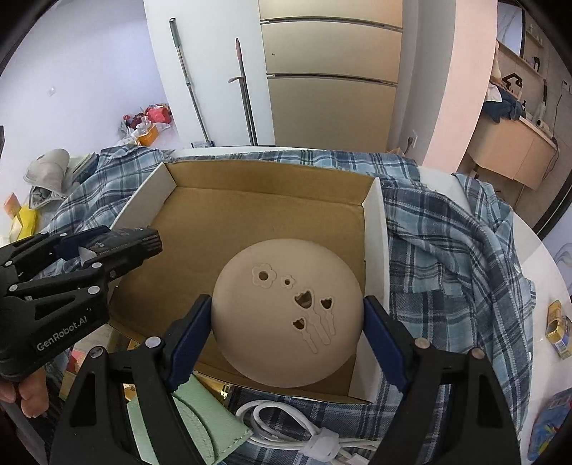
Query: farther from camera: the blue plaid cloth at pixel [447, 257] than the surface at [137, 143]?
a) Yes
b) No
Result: b
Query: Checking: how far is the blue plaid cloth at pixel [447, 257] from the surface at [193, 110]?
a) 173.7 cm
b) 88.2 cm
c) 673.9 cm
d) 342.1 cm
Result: a
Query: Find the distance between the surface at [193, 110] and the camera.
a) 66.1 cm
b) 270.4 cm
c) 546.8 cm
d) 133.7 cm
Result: d
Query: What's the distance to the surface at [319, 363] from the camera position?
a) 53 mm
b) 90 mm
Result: b
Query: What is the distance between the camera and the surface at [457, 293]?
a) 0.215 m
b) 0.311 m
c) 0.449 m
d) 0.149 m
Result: d
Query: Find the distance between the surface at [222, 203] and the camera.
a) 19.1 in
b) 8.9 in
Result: b
